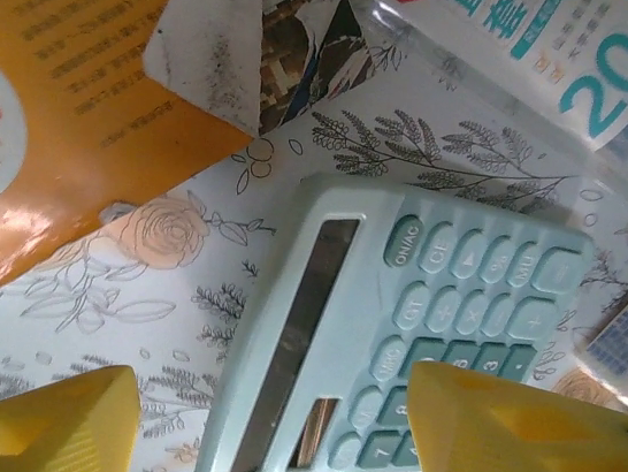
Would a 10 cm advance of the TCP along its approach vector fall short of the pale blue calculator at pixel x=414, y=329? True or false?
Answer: False
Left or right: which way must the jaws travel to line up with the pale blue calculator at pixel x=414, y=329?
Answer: Right
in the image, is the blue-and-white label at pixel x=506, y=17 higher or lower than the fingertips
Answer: Higher
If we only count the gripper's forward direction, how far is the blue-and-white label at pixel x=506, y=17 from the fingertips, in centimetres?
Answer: Approximately 8.2 cm
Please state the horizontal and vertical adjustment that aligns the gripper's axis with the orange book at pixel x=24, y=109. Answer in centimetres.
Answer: Left by 6.6 cm / up by 4.6 cm
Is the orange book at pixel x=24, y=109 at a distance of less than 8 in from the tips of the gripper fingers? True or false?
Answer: True
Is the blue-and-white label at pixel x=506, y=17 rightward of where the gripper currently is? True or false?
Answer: True
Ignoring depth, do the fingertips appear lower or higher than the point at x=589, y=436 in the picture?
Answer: Higher
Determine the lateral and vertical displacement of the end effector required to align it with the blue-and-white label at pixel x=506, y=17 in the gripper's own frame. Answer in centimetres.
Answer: Right by 7.4 cm / up by 6.8 cm
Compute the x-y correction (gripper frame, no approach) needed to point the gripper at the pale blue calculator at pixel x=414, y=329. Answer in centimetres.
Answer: Right by 5.1 cm / down by 3.3 cm
